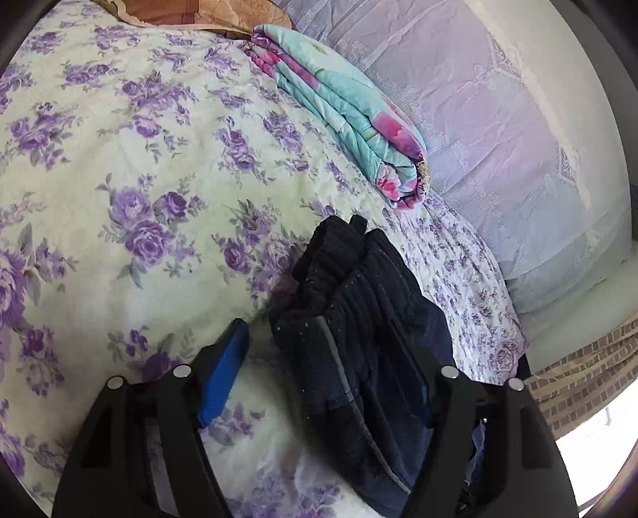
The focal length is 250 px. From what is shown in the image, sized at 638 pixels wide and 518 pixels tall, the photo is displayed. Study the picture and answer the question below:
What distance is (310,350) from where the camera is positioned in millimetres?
100

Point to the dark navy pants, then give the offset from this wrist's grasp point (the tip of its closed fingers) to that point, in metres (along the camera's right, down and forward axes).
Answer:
[359, 318], offset (0.022, -0.009, -0.015)

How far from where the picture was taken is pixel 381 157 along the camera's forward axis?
362 mm

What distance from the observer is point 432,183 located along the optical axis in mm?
727

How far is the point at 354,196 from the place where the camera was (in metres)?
0.299

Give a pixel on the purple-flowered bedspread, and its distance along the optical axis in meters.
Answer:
(119,159), 0.086 meters

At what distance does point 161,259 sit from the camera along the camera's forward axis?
0.091 meters

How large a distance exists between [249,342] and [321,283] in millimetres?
45

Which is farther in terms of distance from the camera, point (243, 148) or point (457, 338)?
point (457, 338)

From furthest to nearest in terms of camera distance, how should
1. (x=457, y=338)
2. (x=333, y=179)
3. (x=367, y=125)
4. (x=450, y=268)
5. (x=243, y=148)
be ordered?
(x=450, y=268)
(x=457, y=338)
(x=367, y=125)
(x=333, y=179)
(x=243, y=148)

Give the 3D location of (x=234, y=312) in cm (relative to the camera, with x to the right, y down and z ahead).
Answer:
(-3.7, 2.2, 10.9)

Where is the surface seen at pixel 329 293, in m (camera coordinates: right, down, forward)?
(0.007, 0.014, 0.121)

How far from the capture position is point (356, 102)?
13.02 inches

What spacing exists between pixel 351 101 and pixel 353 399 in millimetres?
399

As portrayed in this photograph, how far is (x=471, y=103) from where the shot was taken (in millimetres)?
522

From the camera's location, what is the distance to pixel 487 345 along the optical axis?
691mm

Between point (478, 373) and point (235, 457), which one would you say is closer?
point (235, 457)

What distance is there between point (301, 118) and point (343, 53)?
518 millimetres

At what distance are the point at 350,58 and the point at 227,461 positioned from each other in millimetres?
869
